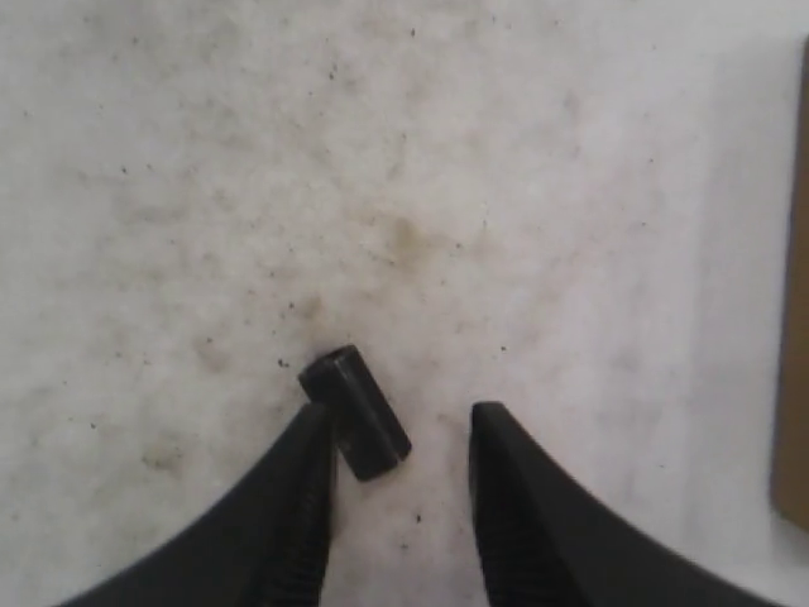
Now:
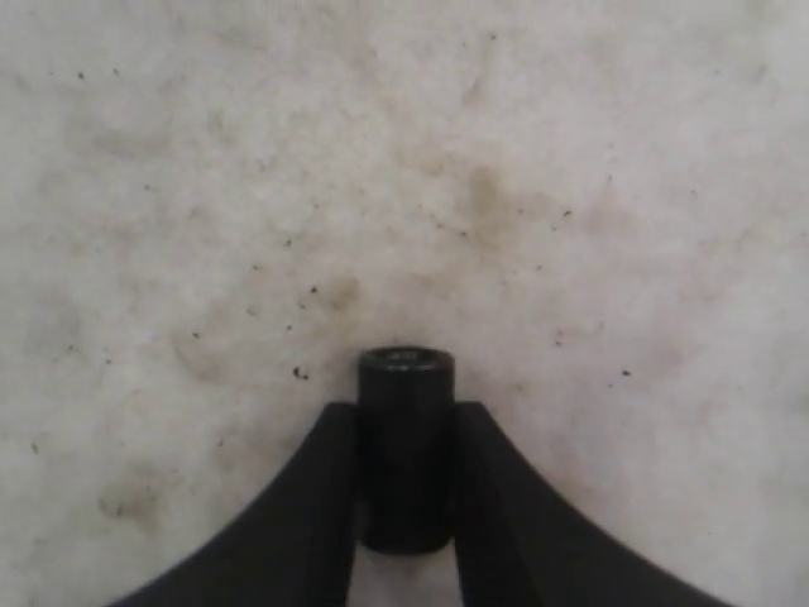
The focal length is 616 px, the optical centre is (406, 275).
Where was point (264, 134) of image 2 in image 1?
[253, 202]
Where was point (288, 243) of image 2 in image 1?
[272, 275]
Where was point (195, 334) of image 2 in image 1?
[208, 340]
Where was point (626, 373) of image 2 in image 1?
[503, 349]
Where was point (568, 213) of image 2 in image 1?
[459, 245]
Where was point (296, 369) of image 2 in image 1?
[280, 360]
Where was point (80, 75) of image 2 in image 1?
[123, 169]
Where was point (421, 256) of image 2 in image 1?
[363, 279]
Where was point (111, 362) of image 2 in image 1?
[150, 363]
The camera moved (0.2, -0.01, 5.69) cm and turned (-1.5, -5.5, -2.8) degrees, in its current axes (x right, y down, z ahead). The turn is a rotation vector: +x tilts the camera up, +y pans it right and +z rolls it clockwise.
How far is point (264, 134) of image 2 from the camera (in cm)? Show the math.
Match in image 1: (253, 202)
Lens distortion: small
Corrected for the turn = (253, 202) rotated by (1.5, 5.5, 2.8) degrees = (318, 181)
Disparity in x = 318 − 264 = 54 px
Pixels from centre = 318 − 406 = -88 px
Depth = (focal length × move right − pixels from centre × move ahead) / disparity = (616 × 0.2 − (-88) × 5.69) / 54 = (123.2 − (-500.72)) / 54 = 623.92 / 54 = 11.6 cm
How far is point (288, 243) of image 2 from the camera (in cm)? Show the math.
Match in image 1: (272, 275)
Lens distortion: small
Corrected for the turn = (272, 275) rotated by (1.5, 5.5, 2.8) degrees = (333, 254)
Disparity in x = 333 − 288 = 45 px
Pixels from centre = 333 − 406 = -73 px
Depth = (focal length × move right − pixels from centre × move ahead) / disparity = (616 × 0.2 − (-73) × 5.69) / 45 = (123.2 − (-415.37)) / 45 = 538.57 / 45 = 12.0 cm
